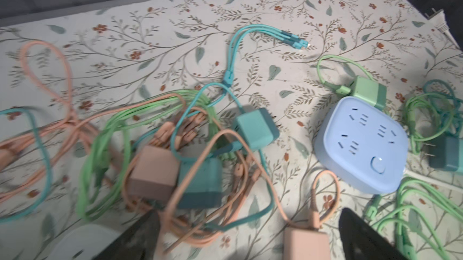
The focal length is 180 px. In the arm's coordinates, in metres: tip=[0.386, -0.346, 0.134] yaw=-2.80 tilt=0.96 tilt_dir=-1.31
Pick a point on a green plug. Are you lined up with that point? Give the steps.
Green plug: at (369, 92)
Spot straight below the gripper: (235, 219)
Gap right in the image ≈ 0.184 m
Gap up in the image ≈ 0.146 m
Image right, in the arm's axes = (cos(yaw), sin(yaw)) = (cos(-2.80), sin(-2.80)) = (-0.942, -0.335)
Image up, in the arm's axes = (-sin(yaw), cos(yaw)) = (0.335, -0.942)
Move = gap right × image right + gap up × image up = 0.184 × (-0.942, -0.335) + 0.146 × (0.335, -0.942) = (-0.124, -0.199) m
Goal = tip + move = (0.386, -0.346) + (-0.124, -0.199) = (0.262, -0.545) m
Length of the move = √((-0.124)² + (-0.199)²) = 0.234 m
Lined up (within 0.02 m)? 0.234 ≥ 0.02, so no
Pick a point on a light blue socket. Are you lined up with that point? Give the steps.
Light blue socket: at (361, 147)
Spot straight below the gripper: (235, 219)
Gap right in the image ≈ 0.148 m
Gap up in the image ≈ 0.069 m
Image right, in the arm's axes = (cos(yaw), sin(yaw)) = (cos(-2.80), sin(-2.80)) = (-0.942, -0.335)
Image up, in the arm's axes = (-sin(yaw), cos(yaw)) = (0.335, -0.942)
Move = gap right × image right + gap up × image up = 0.148 × (-0.942, -0.335) + 0.069 × (0.335, -0.942) = (-0.116, -0.115) m
Goal = tip + move = (0.386, -0.346) + (-0.116, -0.115) = (0.270, -0.461) m
Length of the move = √((-0.116)² + (-0.115)²) = 0.163 m
Lined up (within 0.02 m)? 0.163 ≥ 0.02, so no
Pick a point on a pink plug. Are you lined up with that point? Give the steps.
Pink plug: at (305, 250)
Spot straight below the gripper: (235, 219)
Gap right in the image ≈ 0.067 m
Gap up in the image ≈ -0.026 m
Image right, in the arm's axes = (cos(yaw), sin(yaw)) = (cos(-2.80), sin(-2.80)) = (-0.942, -0.335)
Image up, in the arm's axes = (-sin(yaw), cos(yaw)) = (0.335, -0.942)
Move = gap right × image right + gap up × image up = 0.067 × (-0.942, -0.335) + (-0.026) × (0.335, -0.942) = (-0.072, 0.002) m
Goal = tip + move = (0.386, -0.346) + (-0.072, 0.002) = (0.314, -0.344) m
Length of the move = √((-0.072)² + 0.002²) = 0.072 m
Lined up (within 0.02 m)? 0.072 ≥ 0.02, so no
